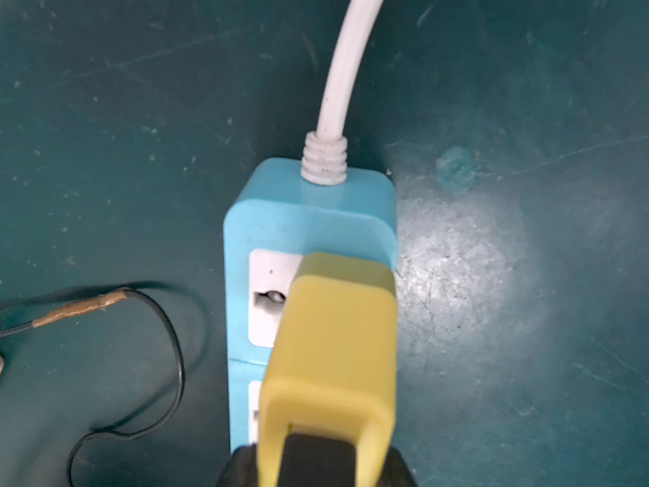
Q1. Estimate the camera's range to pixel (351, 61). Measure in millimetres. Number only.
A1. 99

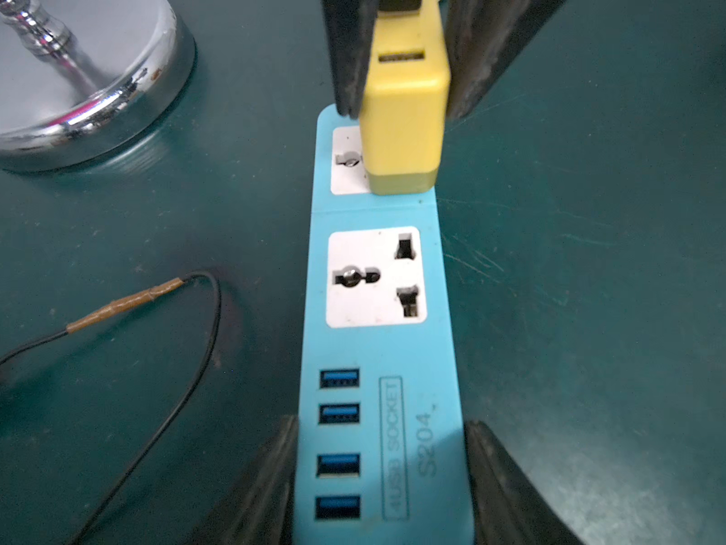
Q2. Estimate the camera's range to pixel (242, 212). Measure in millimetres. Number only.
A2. 157

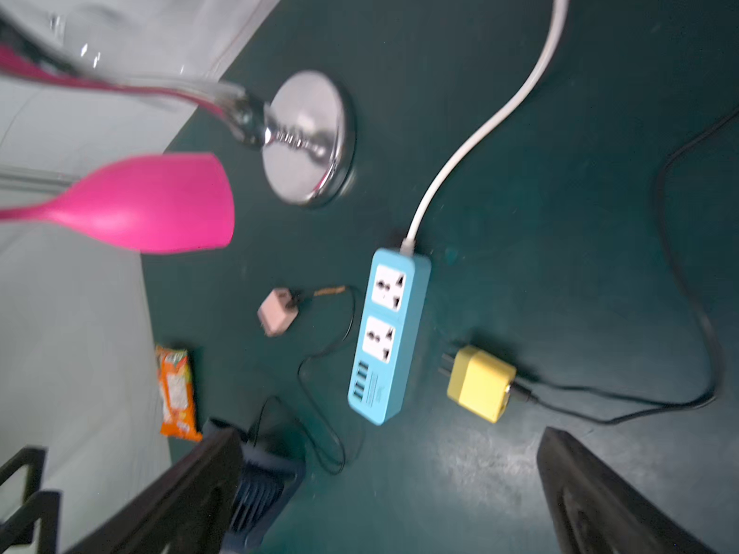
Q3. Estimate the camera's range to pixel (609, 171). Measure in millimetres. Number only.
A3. 221

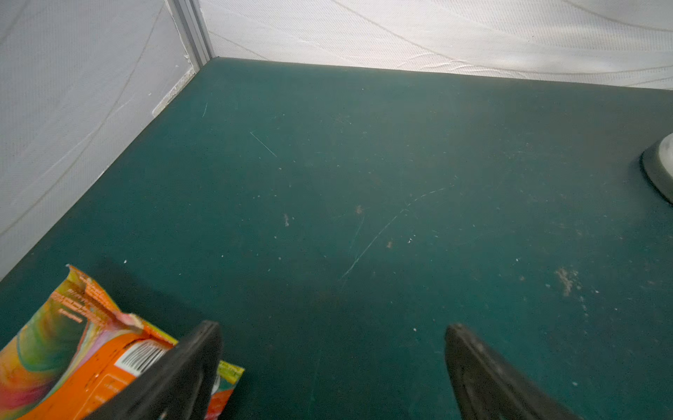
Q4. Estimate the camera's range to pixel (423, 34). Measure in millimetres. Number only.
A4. 348

